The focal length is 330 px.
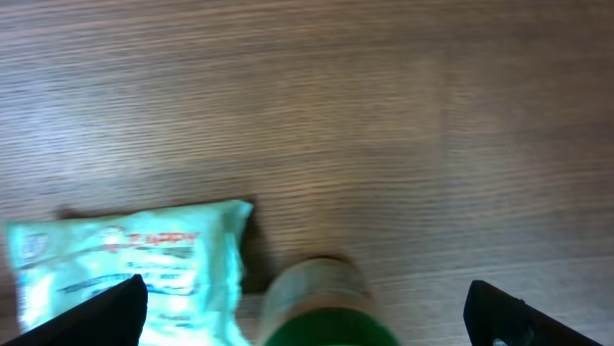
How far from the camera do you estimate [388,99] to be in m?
0.186

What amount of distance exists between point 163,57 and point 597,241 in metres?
0.276

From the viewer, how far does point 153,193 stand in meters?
0.187

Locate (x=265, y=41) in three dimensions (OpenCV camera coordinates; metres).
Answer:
(-0.023, -0.072, 0.181)

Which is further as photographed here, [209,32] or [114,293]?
[209,32]

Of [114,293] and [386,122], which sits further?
[386,122]

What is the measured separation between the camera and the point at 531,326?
0.068 meters

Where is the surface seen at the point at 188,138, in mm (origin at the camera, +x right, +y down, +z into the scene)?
(-66, -19, 184)

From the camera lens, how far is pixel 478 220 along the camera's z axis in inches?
7.70

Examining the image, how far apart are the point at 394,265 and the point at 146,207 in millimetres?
148

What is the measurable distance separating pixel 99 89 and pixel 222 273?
12.1 centimetres

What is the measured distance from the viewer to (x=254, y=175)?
188 mm

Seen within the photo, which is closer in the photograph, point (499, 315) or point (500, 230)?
point (499, 315)

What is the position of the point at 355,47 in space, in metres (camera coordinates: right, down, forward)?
(0.027, -0.069, 0.183)

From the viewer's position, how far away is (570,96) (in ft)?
0.624

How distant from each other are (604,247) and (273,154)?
0.683 feet

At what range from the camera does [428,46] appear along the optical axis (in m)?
0.184

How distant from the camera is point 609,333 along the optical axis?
0.677 ft

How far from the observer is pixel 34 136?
181 mm

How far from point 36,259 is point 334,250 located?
0.148 metres

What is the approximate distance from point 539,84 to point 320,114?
5.00 inches
